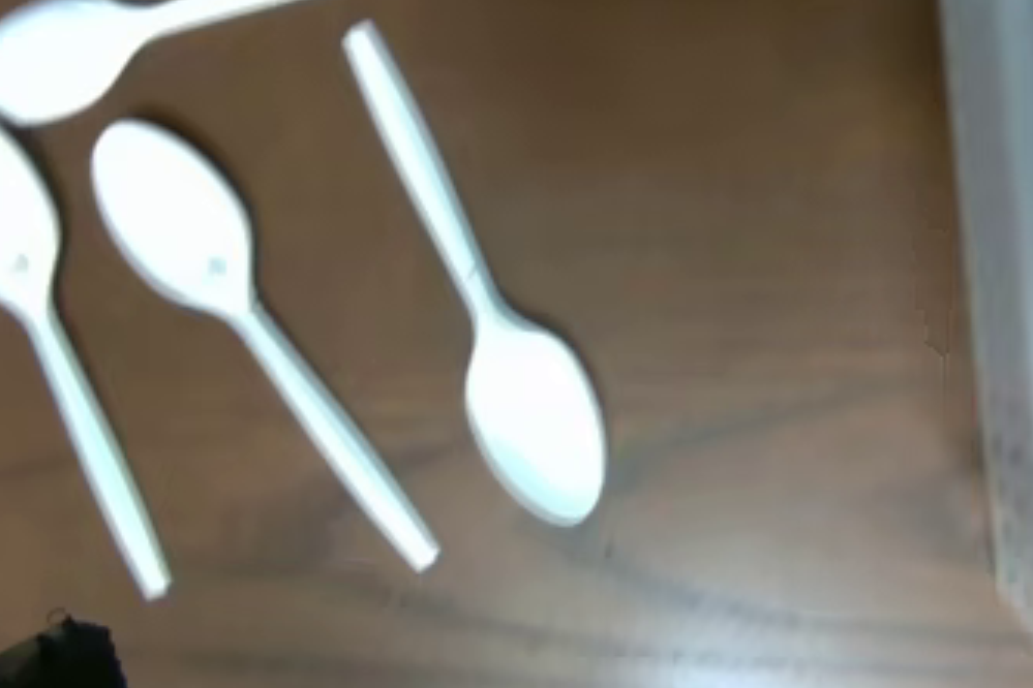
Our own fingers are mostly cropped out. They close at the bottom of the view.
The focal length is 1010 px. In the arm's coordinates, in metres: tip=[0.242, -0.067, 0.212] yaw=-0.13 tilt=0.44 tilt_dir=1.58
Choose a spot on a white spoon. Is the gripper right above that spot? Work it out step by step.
White spoon: at (178, 218)
Spot straight below the gripper: (621, 418)
Error right in the picture: about -0.141 m
Error up in the picture: about 0.061 m
Picture right, in the arm's axes = (cos(yaw), sin(yaw)) = (cos(-0.13), sin(-0.13)) = (0.992, -0.130)
Picture up, in the arm's axes = (-sin(yaw), cos(yaw)) = (0.130, 0.992)
Move = error right * picture right + error up * picture up = -0.141 * (0.992, -0.130) + 0.061 * (0.130, 0.992) = (-0.132, 0.079) m
Goal = tip + move = (0.242, -0.067) + (-0.132, 0.079) = (0.110, 0.012) m
Distance to move = sqrt((-0.132)^2 + 0.079^2) = 0.154 m
Lined up (within 0.02 m)? 0.154 >= 0.02, so no
